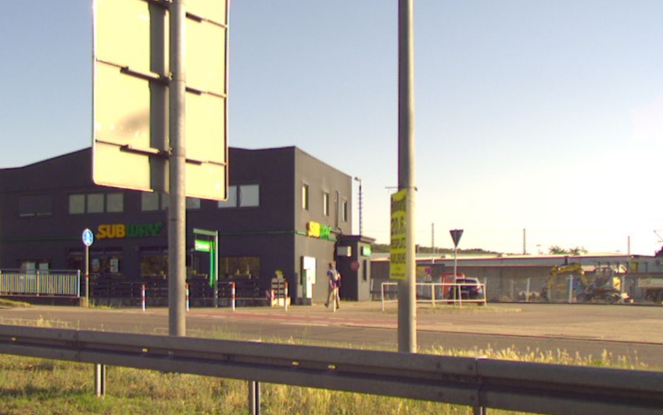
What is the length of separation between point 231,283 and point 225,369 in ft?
93.3

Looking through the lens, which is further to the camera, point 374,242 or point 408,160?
point 374,242

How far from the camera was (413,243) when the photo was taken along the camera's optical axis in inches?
325

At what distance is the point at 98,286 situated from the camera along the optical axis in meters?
38.3

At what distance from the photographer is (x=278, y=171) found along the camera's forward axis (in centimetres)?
3726

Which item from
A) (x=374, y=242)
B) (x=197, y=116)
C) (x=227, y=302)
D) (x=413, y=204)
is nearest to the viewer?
(x=413, y=204)

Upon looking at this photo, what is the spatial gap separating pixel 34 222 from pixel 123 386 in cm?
3547

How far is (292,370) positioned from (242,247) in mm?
32117

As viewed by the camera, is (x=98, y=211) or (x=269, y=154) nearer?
(x=269, y=154)

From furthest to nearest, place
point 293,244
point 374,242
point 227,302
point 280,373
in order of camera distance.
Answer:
point 374,242
point 293,244
point 227,302
point 280,373

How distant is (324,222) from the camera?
41512 millimetres

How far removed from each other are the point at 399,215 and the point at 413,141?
0.76 meters

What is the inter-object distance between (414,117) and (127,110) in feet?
12.1

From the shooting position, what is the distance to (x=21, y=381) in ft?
29.0

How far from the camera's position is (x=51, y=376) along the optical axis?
9.17m

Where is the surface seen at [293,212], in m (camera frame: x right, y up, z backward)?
(-1.84, -0.25, -36.90)

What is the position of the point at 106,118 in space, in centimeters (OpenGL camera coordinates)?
(-277, 107, -945)

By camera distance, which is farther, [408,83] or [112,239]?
[112,239]

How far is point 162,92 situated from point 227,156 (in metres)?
1.47

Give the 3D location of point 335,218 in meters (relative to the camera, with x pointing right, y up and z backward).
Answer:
(0.11, -0.60, -44.13)

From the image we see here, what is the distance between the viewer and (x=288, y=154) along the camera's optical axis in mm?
37373

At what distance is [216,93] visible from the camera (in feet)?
36.8

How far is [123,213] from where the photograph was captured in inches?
1557
